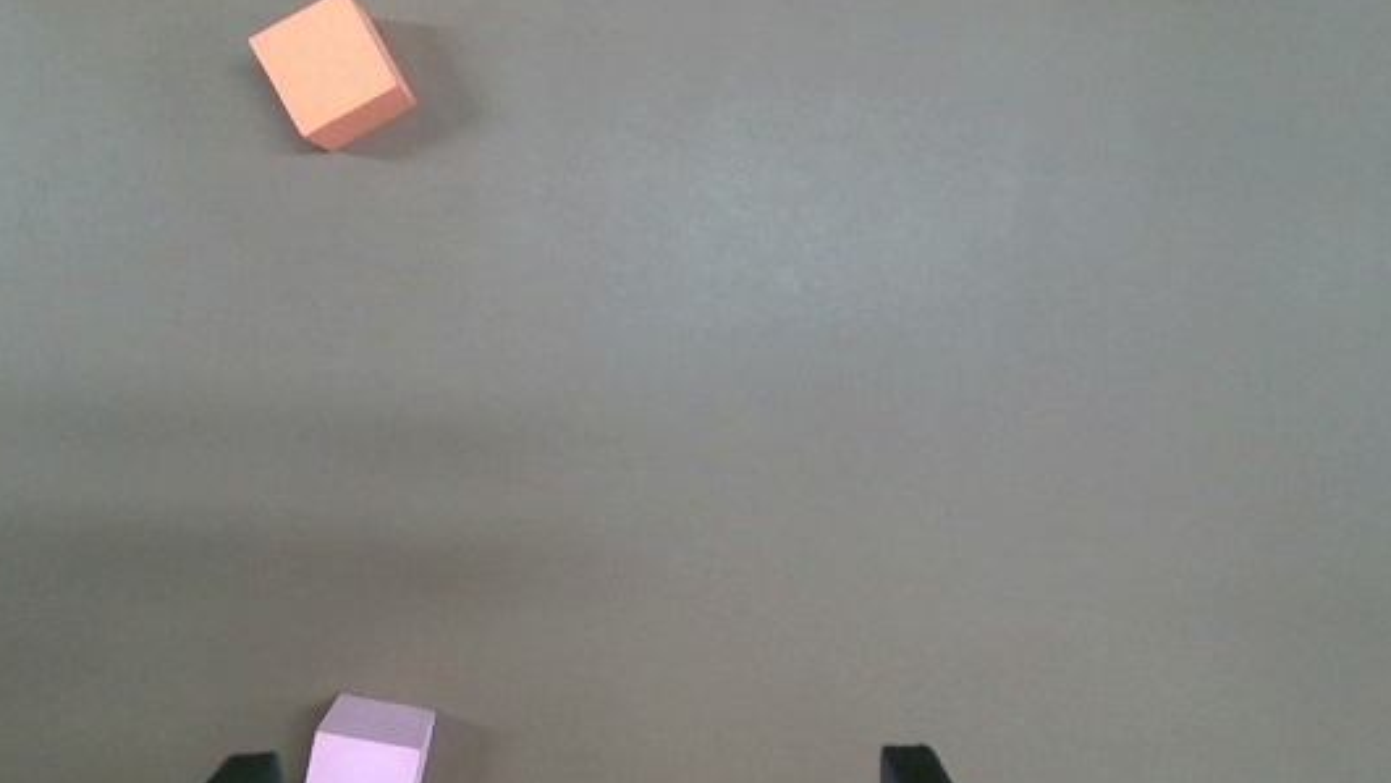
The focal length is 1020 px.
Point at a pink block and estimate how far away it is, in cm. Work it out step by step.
Position in the image: (370, 742)
Edges: (310, 757), (420, 780)
Size in pixels = sqrt((420 - 310)^2 + (780 - 757)^2) = 112 px
Actual size: about 6.6 cm
Depth = focal length * actual size / size in pixels = 1020 * 6.6 / 112 = 60.1 cm
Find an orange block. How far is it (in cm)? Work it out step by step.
Position in the image: (323, 56)
Edges: (299, 13), (365, 132)
Size in pixels = sqrt((365 - 299)^2 + (132 - 13)^2) = 136 px
Actual size: about 7.2 cm
Depth = focal length * actual size / size in pixels = 1020 * 7.2 / 136 = 54.0 cm
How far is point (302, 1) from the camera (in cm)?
60.9
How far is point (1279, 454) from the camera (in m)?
0.665
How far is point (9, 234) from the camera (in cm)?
61.2
